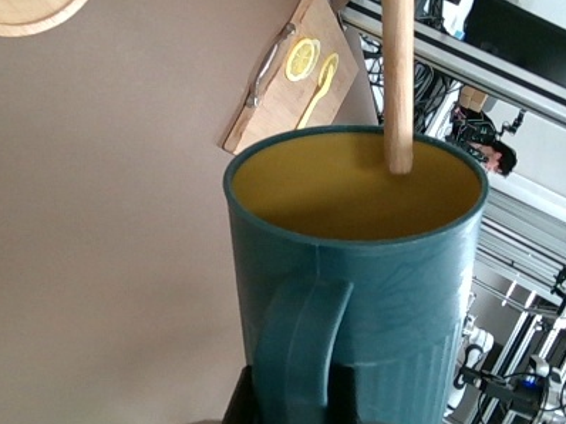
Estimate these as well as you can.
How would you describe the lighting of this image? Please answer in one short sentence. The scene is evenly and adequately lit, with no harsh shadows.
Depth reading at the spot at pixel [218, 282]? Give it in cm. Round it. 95 cm, roughly.
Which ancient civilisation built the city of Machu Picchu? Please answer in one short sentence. Machu Picchu was built by the Inca civilisation.
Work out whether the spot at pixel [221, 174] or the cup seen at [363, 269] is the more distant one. My answer is the spot at pixel [221, 174].
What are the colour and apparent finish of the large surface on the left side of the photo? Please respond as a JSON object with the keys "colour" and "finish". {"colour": "beige", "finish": "plain"}
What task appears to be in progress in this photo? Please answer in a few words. Stirring inside a mug
